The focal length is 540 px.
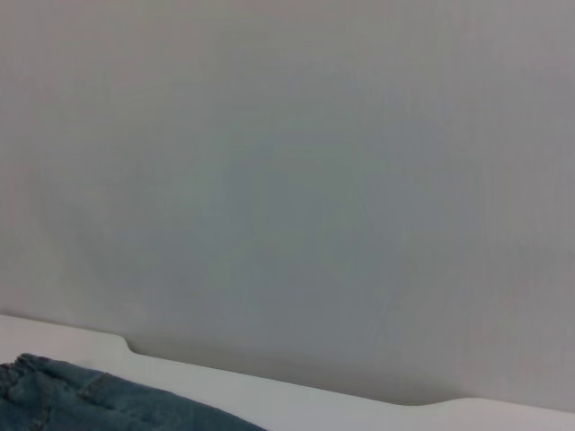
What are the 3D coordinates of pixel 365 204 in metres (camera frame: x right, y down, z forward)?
(0.051, -0.009, 0.386)

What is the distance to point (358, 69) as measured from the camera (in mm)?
347

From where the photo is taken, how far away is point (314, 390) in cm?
45.5

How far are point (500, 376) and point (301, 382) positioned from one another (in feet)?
0.569

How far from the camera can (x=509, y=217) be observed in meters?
0.346

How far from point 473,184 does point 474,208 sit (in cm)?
1.7

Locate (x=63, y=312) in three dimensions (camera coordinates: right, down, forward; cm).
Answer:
(-25.6, 10.6, 61.0)

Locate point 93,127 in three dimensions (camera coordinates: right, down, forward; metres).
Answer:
(-0.171, -0.077, 0.468)

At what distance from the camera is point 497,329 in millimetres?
383

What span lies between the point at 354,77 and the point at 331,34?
30 millimetres

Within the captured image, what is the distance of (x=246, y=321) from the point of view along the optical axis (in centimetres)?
49.0

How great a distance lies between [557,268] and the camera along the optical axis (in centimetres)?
34.6

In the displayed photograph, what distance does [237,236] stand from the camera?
451mm

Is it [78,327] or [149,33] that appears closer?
[149,33]

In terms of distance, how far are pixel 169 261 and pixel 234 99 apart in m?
0.179

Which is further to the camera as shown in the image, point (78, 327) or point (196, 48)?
point (78, 327)

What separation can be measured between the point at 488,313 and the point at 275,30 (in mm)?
242

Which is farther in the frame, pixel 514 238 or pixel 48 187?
pixel 48 187

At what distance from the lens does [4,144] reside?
53.0cm

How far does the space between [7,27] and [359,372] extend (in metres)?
0.416

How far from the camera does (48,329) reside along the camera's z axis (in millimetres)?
631
